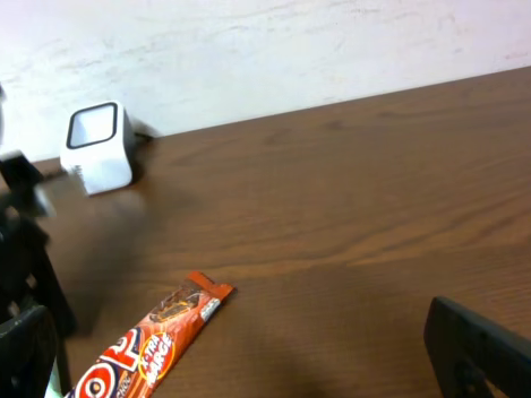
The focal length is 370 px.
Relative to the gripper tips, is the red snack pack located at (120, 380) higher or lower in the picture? lower
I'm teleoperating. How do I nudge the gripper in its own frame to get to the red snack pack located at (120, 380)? left by 0.078 m, then down by 0.142 m, then forward by 0.102 m
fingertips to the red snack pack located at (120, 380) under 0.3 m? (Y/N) Y
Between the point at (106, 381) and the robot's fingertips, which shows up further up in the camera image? the robot's fingertips
